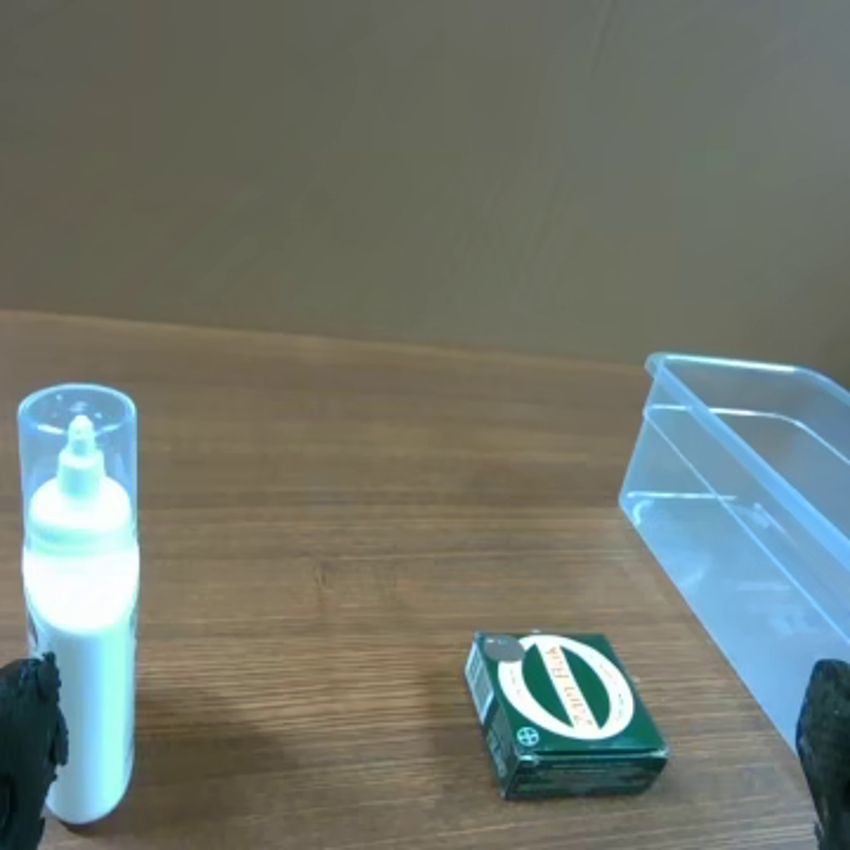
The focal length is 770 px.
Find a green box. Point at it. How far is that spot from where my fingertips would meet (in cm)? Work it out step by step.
Where the fingertips would meet: at (429, 698), depth ≈ 9.5 cm
Green box: at (567, 728), depth ≈ 28.8 cm
Ahead = object depth - fingertip depth = 28.8 - 9.5 = 19.3 cm
Right of the fingertips ≈ 5.0 cm
Down from the fingertips ≈ 8.0 cm
Straight-line distance = sqrt(ahead^2 + right^2 + down^2) = sqrt(19.3^2 + 5.0^2 + 8.0^2) = 21.5 cm
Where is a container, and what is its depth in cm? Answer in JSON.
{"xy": [820, 563], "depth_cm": 32.5}
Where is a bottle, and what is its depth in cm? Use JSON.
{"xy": [81, 565], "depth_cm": 20.0}
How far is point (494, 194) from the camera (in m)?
0.59
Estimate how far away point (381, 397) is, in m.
0.55
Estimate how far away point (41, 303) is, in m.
0.56
